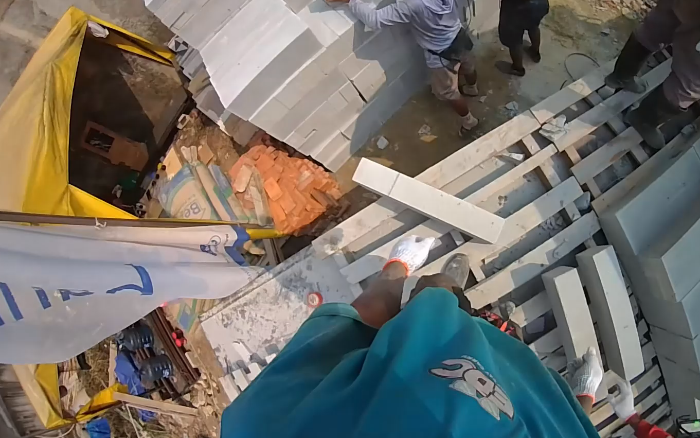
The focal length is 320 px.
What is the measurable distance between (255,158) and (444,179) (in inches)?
58.31

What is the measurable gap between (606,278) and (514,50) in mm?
2033

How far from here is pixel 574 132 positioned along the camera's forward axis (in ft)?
3.85

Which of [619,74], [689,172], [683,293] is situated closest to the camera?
[683,293]

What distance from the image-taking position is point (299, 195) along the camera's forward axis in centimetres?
224.8

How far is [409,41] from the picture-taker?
6.481 feet

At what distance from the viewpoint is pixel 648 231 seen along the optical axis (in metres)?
0.85

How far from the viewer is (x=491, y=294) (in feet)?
4.04

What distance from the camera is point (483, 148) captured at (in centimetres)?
129.2

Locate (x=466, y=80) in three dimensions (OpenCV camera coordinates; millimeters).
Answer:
(938, -1154, 2312)

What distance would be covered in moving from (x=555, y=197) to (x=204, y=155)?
3.79 metres

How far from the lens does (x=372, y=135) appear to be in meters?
2.80

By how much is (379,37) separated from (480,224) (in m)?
1.40

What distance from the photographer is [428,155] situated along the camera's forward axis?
2.54 meters

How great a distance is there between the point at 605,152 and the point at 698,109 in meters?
0.91

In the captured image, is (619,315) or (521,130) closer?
(619,315)

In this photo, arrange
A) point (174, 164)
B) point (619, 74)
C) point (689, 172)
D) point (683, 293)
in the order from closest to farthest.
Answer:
point (683, 293) → point (689, 172) → point (619, 74) → point (174, 164)

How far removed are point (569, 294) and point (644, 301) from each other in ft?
1.64

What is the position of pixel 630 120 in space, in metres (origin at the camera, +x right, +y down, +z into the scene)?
(1.413, -0.503, 1.079)

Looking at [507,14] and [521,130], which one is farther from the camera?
[507,14]

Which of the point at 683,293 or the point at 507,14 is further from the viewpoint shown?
the point at 507,14

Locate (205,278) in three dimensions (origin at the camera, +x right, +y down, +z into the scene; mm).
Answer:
(-758, 306, 1502)

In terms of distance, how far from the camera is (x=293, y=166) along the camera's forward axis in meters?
2.47
